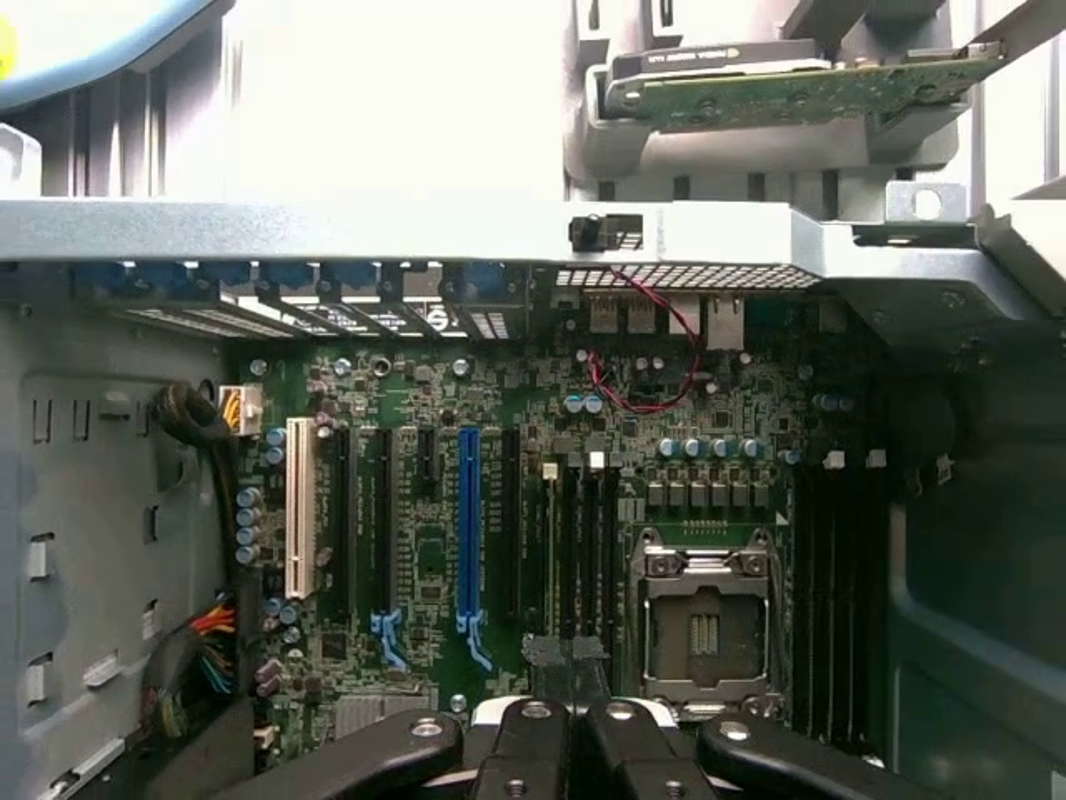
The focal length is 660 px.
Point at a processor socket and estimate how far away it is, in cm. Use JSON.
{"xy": [700, 627], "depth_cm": 32.1}
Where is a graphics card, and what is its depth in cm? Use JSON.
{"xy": [800, 90], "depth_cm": 27.9}
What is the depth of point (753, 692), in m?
0.319
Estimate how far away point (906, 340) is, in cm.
26.3
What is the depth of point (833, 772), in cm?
8.0
